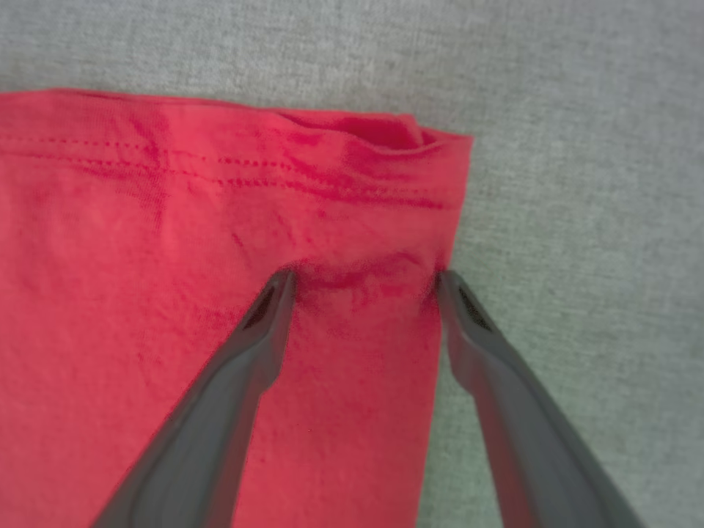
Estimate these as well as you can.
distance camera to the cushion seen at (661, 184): 95 millimetres
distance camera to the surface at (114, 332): 110 millimetres
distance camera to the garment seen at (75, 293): 110 millimetres
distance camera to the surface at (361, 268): 104 millimetres
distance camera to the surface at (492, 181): 101 millimetres
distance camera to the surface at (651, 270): 97 millimetres
